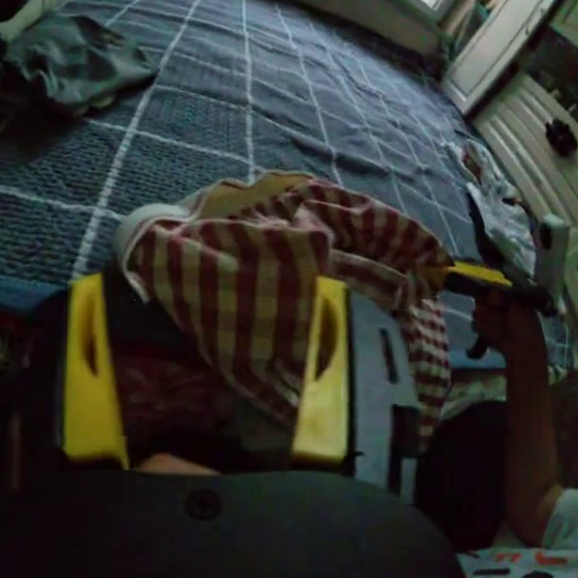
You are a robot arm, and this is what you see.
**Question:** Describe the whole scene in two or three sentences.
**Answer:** A dimly lit room is seen from a gripper with yellow fingers, facing a bed with a dark blue cover marked by a grid of pale lines. A red and cream checked cloth item is at the near edge of the bed, and other crumpled fabrics lie to the left and right. On the right, a person's arm reaches in with another yellow-tipped gripper.

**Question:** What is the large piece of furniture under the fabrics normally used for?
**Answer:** Sleeping or resting

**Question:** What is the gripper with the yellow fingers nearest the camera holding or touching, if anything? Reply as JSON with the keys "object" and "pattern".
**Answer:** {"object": "cloth item", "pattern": "checked"}

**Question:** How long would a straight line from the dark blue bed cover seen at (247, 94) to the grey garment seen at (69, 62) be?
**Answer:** About 40.3 centimeters

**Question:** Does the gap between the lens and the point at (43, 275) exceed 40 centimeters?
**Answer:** No

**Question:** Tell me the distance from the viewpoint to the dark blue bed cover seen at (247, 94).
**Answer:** About 61.5 centimeters

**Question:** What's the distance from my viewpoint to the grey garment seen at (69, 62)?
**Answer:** About 32.3 centimeters

